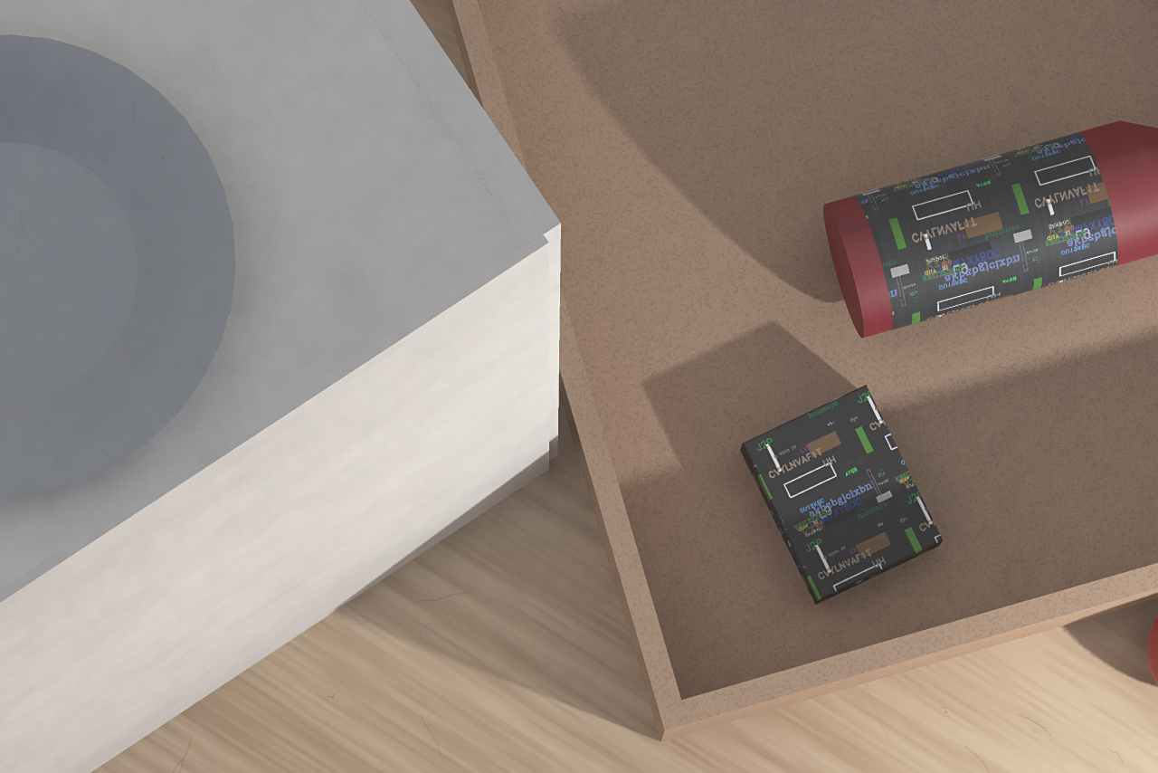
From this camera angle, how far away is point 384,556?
6.969ft

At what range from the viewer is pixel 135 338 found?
5.224 ft

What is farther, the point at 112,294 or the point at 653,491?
the point at 653,491

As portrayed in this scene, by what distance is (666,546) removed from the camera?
2202mm

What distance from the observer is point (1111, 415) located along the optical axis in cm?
221.4

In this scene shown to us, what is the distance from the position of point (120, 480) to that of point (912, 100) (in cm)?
75.0

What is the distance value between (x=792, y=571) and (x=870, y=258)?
16.6cm

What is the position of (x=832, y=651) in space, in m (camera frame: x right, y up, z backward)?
(0.127, -0.132, -2.195)

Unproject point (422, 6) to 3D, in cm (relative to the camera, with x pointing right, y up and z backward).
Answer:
(-8.0, 19.4, -224.7)

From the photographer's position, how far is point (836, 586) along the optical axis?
85.56 inches

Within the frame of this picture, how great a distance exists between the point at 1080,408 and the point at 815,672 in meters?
0.209

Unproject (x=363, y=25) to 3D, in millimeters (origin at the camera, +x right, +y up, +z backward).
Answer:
(-79, 133, -1618)

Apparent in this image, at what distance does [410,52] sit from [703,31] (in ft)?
2.107

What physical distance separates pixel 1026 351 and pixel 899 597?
141 mm

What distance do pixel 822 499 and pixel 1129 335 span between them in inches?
7.15

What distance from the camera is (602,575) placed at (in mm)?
2203

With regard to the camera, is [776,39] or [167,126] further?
[776,39]

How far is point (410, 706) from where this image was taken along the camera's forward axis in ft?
7.192

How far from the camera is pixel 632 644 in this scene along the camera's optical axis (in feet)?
7.194

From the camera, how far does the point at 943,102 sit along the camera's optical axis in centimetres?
223.8

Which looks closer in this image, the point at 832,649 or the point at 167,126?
the point at 167,126
